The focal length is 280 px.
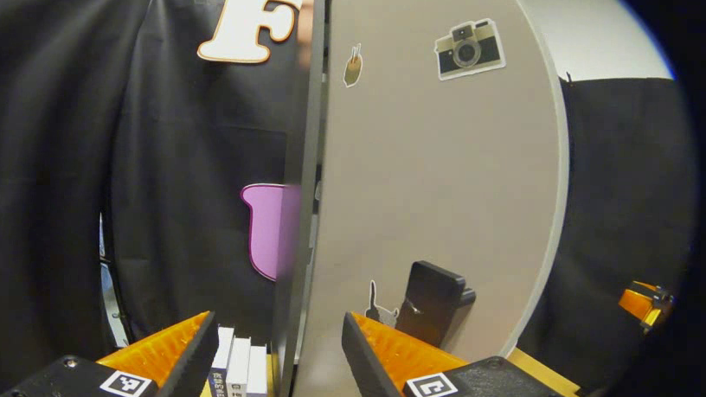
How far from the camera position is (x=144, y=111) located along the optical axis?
1.566 ft

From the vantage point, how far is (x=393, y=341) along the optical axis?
0.370 ft

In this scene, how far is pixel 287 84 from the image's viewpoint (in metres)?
0.60

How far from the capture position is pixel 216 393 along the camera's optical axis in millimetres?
340

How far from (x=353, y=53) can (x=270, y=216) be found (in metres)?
0.48

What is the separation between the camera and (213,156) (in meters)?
0.58

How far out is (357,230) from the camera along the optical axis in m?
0.23

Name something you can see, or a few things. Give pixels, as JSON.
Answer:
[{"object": "dark handle", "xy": [434, 301]}]

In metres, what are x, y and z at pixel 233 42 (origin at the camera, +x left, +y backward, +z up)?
(0.268, -0.533, 0.442)

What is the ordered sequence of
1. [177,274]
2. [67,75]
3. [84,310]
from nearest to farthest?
1. [67,75]
2. [84,310]
3. [177,274]

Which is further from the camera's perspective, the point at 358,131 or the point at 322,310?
the point at 322,310

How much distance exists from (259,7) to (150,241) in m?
0.75

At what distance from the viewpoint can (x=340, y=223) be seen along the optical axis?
0.26 metres

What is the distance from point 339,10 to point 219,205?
1.764 ft

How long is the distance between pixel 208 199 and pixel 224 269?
0.21 meters

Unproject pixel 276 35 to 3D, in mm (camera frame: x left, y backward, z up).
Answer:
(166, -573, 473)

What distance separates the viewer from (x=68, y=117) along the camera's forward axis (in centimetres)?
27.0

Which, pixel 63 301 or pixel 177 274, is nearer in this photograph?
pixel 63 301
